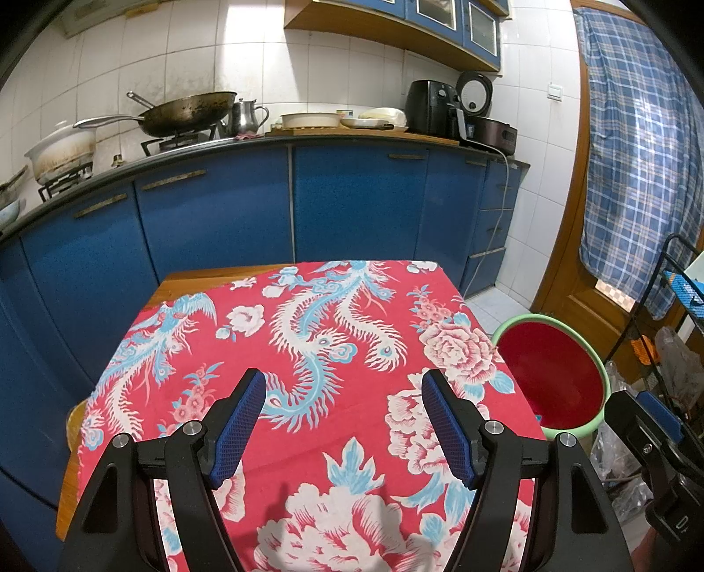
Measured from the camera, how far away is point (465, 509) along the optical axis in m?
0.172

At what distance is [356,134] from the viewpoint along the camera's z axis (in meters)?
0.615

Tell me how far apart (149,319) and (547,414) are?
0.822 metres

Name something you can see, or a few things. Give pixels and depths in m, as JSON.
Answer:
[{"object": "wok", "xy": [189, 112], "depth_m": 0.493}, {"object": "red floral cloth", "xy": [308, 352], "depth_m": 0.335}]

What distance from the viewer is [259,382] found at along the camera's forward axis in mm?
109

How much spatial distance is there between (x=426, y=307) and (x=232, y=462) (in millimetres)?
385

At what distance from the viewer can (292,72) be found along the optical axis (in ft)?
2.680

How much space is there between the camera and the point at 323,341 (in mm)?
354

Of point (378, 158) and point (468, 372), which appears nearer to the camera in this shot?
point (468, 372)

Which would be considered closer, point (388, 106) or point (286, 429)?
point (286, 429)

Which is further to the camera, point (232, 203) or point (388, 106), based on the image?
point (388, 106)

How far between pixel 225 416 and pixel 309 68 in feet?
4.203

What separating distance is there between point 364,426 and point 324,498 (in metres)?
0.086

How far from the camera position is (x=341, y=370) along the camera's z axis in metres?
0.313

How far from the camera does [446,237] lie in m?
1.043

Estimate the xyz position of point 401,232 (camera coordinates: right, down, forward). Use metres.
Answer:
(0.189, -0.235, 0.904)

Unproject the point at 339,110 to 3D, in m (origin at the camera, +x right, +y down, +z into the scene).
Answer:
(-0.030, -0.849, 0.994)

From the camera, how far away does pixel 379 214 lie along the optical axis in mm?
813
